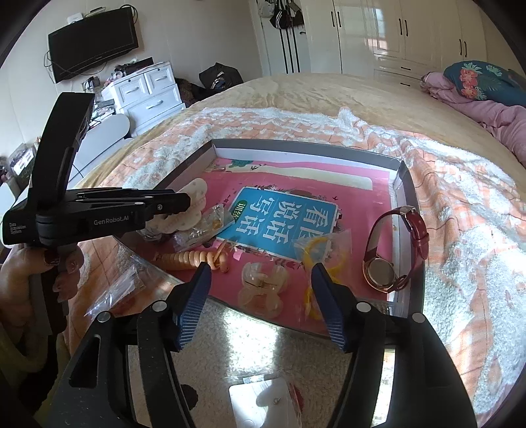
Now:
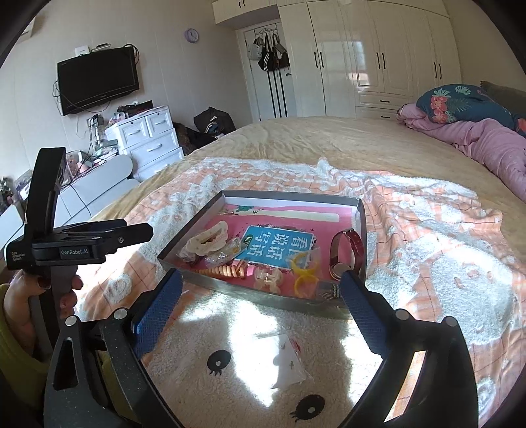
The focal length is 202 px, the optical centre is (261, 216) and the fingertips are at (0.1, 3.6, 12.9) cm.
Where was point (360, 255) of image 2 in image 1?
[422, 256]
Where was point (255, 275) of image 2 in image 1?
[241, 273]
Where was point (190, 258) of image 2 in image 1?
[154, 236]
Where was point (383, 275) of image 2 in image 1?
[435, 282]
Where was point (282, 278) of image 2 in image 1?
[287, 277]
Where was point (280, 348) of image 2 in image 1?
[273, 403]
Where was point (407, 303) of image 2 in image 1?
[462, 332]
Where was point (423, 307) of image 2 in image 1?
[478, 338]
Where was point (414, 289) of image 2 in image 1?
[471, 309]
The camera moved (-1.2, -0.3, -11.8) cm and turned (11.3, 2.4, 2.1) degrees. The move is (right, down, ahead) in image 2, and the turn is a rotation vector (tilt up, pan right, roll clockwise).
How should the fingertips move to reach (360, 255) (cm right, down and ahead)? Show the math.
Same point in image 1: (422, 256)
Lens distortion: too large to triangulate
Depth by eye ≈ 21.6 cm
Right of the camera ≈ 11.7 cm
Down from the camera ≈ 4.7 cm
Offset = (right, down, depth) - fingertips = (11.7, 4.7, 21.6) - (0.1, 3.6, 12.9) = (11.6, 1.1, 8.7) cm
Would the fingertips close on that exact spot? no
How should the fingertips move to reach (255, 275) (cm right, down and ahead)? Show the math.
Same point in image 1: (241, 273)
Lens distortion: small
With the camera's turn undone = (241, 273) rotated by (-11.3, -2.4, -2.1) degrees = (233, 321)
Shift in y = 321 - 275 = 46 px
Pixels from centre = 321 - 216 = 105 px
Depth = (focal length × move down - pixels from centre × move ahead) / shift = (202 × (-0.3) - 105 × (-11.8)) / 46 = (-60.6 - (-1239)) / 46 = 1178.4 / 46 = 25.6 cm
Right of the camera ≈ -0.7 cm
Down from the camera ≈ 7.7 cm
Offset = (right, down, depth) - fingertips = (-0.7, 7.7, 25.6) - (0.1, 3.6, 12.9) = (-0.8, 4.1, 12.7) cm
Would the fingertips close on that exact spot? no
